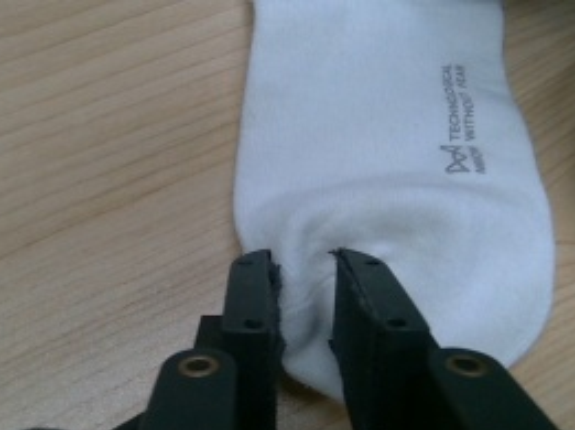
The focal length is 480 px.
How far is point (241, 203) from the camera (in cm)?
12.3
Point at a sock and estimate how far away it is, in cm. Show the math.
Pixel: (386, 170)
Edges: (234, 212), (531, 151)
Size in pixels = sqrt((531 - 234)^2 + (212 - 151)^2) = 303 px
Real size ≈ 8.2 cm
Distance = focal length * real size / size in pixels = 480 * 8.2 / 303 = 13.0 cm
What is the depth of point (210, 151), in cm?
13.3
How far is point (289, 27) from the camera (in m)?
0.144
